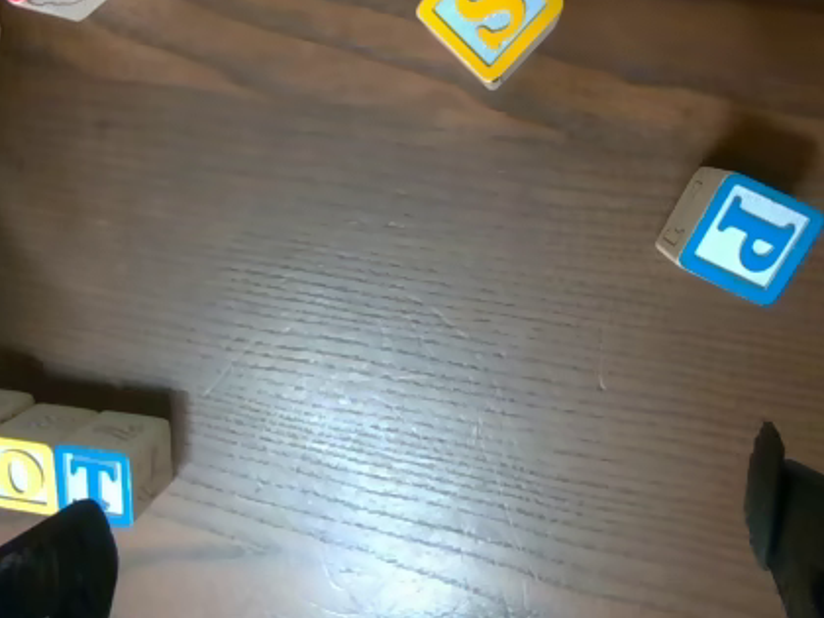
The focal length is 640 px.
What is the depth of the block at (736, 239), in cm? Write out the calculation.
Physical size ≈ 2.9 cm
Endpoints: (715, 282), (765, 184)
Size in the image = √((765 - 715)² + (282 - 184)²) = 110 px
Distance from the camera = focal length × physical size / size in the image = 640 × 2.9 / 110 = 16.9 cm
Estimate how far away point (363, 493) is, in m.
0.25
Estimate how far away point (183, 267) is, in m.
0.23
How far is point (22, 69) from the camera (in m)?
0.23
